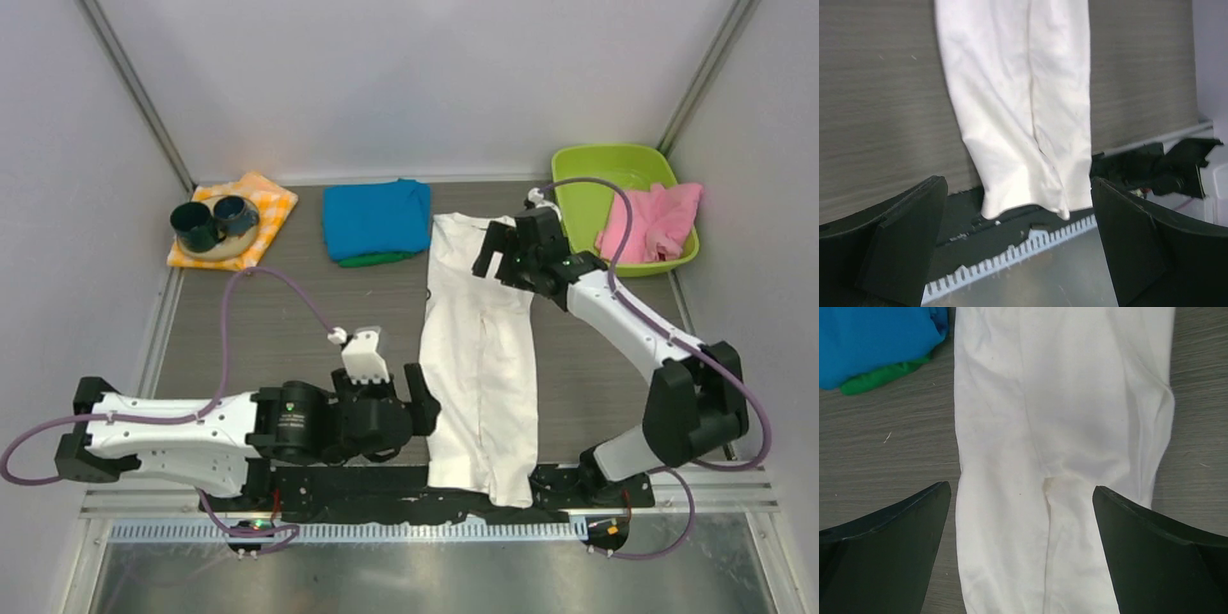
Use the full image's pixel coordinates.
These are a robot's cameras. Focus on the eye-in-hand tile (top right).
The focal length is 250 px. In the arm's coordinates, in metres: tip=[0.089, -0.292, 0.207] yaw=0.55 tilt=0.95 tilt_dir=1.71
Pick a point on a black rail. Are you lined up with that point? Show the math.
Black rail: pixel (1010, 224)
Spot straight below the gripper: (944, 163)
Gap right in the image: about 0.093 m
Gap up in the image: about -0.091 m
Image right, in the arm's axes = (cos(yaw), sin(yaw)) = (cos(0.55), sin(0.55)) = (0.853, 0.523)
Image up, in the arm's axes = (-sin(yaw), cos(yaw)) = (-0.523, 0.853)
Move = gap right * image right + gap up * image up = 0.093 * (0.853, 0.523) + (-0.091) * (-0.523, 0.853) = (0.127, -0.029) m
New position = tip + move = (0.089, -0.292) + (0.127, -0.029) = (0.216, -0.321) m
Distance to move = sqrt(0.127^2 + (-0.029)^2) = 0.130 m
Lined up (within 0.02 m)? 0.130 >= 0.02, so no
